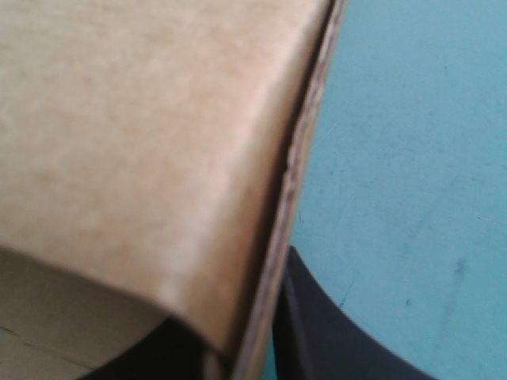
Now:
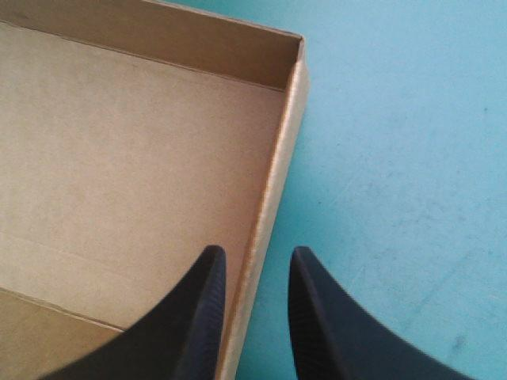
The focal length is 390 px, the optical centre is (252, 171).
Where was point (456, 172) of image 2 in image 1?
[429, 114]
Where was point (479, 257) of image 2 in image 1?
[464, 183]
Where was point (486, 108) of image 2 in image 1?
[445, 67]
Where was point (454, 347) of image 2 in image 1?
[457, 272]
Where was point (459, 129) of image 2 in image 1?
[426, 81]
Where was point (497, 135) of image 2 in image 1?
[459, 85]
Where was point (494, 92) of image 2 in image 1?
[450, 55]
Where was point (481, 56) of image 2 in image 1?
[434, 32]
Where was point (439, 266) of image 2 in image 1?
[427, 192]
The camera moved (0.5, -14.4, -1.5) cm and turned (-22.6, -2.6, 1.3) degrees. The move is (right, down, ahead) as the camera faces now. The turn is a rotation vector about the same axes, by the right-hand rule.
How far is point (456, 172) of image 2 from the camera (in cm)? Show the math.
In image 1: (429, 114)
Lens distortion: small
Corrected for the turn = (429, 114) rotated by (22.6, 2.6, -1.3) degrees = (478, -72)
Disparity in y = -72 - 172 = -244 px
Pixels from centre = -72 - 171 = -243 px
Depth = (focal length · move down - pixels from centre · move ahead) / disparity = (390 · (-14.4) - (-243) · (-1.5)) / (-244) = (-5616 - 364.5) / (-244) = -5980.5 / (-244) = 24.5 cm
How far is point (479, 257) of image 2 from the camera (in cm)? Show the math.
In image 1: (464, 183)
Lens distortion: small
Corrected for the turn = (464, 183) rotated by (22.6, 2.6, -1.3) degrees = (503, 15)
Disparity in y = 15 - 257 = -242 px
Pixels from centre = 15 - 171 = -156 px
Depth = (focal length · move down - pixels from centre · move ahead) / disparity = (390 · (-14.4) - (-156) · (-1.5)) / (-242) = (-5616 - 234) / (-242) = -5850 / (-242) = 24.2 cm
